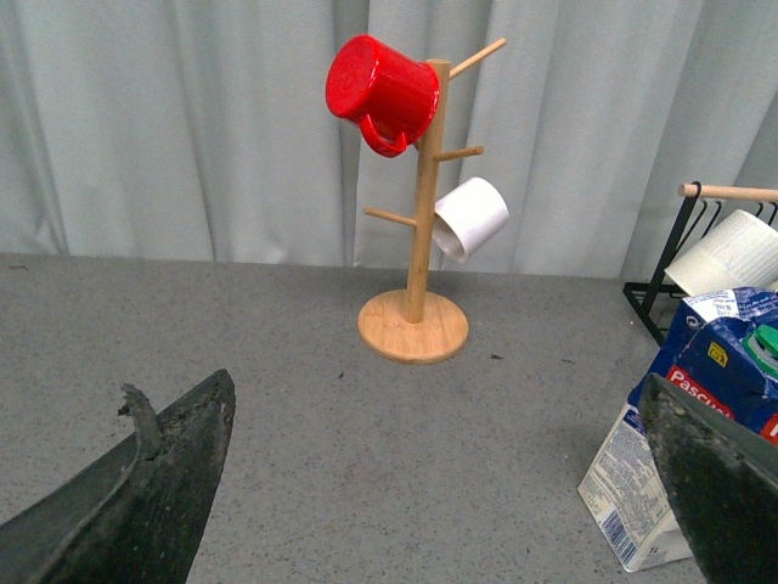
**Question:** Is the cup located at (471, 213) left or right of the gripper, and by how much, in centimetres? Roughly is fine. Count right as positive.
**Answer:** 8

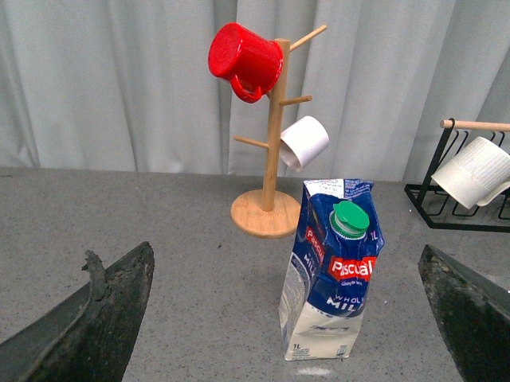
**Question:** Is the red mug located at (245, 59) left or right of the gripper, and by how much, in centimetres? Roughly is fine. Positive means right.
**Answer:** -2

